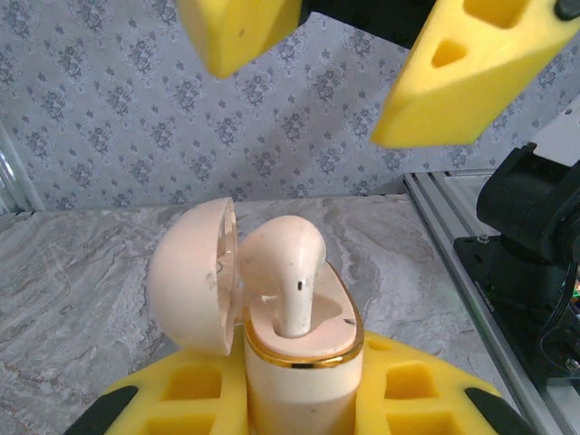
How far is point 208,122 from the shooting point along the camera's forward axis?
56.7 centimetres

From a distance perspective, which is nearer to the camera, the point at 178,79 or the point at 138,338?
the point at 138,338

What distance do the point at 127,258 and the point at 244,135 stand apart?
257mm

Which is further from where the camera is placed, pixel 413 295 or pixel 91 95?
pixel 91 95

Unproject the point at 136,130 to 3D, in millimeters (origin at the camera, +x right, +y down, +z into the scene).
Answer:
(-249, -142, 580)

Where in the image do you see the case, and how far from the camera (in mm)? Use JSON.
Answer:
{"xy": [304, 363], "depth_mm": 58}

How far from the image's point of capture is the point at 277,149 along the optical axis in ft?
1.920

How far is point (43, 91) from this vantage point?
554 millimetres

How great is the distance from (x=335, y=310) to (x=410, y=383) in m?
0.023

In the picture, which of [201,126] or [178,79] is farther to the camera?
[201,126]

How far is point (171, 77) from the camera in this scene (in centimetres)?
53.4

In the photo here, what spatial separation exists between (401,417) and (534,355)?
325 millimetres

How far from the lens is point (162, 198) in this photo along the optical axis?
2.099ft

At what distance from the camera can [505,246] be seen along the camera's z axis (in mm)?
321

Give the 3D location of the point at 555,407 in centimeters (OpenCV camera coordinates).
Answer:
(20.8, 14.8, 27.5)

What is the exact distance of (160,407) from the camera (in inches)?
2.40

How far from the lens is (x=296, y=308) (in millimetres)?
63

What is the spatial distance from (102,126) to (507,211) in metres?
0.583
